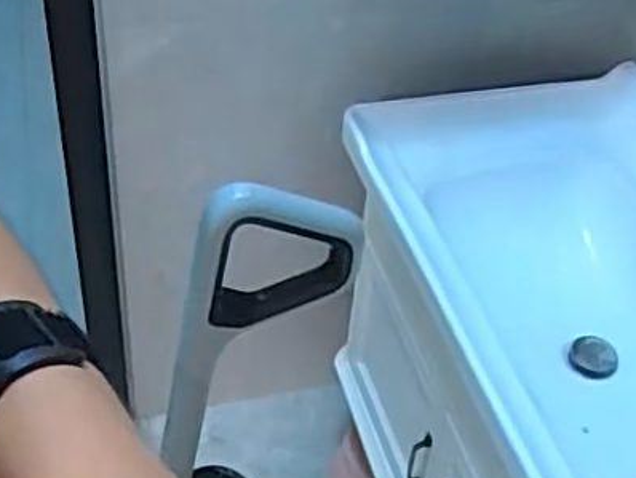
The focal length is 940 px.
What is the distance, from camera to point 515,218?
1.434m

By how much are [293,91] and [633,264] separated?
26.70 inches

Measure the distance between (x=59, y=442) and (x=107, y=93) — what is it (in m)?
1.378

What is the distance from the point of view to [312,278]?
32.45 inches

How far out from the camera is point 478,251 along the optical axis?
143.1 centimetres

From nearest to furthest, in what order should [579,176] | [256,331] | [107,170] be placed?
[579,176] < [107,170] < [256,331]

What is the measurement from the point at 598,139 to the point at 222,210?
0.908m

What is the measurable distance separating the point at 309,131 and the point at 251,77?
166 millimetres

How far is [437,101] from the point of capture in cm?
152.9

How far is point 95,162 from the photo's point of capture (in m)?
1.742

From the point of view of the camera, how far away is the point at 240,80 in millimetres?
1665

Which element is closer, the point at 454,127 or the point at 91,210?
the point at 454,127

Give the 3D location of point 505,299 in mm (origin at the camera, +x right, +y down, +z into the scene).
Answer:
(279, 90, 1393)

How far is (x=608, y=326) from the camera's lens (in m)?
1.321

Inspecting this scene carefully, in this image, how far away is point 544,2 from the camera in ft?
4.720

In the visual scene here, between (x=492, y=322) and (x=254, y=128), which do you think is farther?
(x=254, y=128)

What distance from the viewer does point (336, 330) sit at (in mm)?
2084

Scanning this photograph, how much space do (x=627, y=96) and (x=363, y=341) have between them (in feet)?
2.095

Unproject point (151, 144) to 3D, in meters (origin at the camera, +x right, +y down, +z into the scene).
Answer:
(-0.287, -0.162, 1.624)

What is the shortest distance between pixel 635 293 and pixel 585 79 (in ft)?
1.348

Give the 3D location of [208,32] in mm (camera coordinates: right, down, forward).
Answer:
(-168, -315, 1454)

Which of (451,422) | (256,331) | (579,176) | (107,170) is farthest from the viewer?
(256,331)

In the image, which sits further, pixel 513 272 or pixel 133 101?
pixel 133 101
